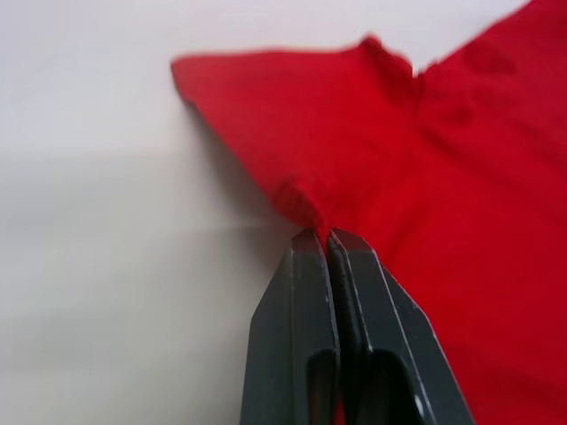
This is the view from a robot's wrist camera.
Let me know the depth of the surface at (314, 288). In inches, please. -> It's 2.6 inches away.
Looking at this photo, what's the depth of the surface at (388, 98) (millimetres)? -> 167 millimetres, roughly.
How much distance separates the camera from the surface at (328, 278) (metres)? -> It's roughly 0.068 metres from the lens.
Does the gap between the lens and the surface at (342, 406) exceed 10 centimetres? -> no
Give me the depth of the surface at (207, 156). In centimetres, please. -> Close to 14.3 centimetres.
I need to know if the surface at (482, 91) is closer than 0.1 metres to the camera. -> no
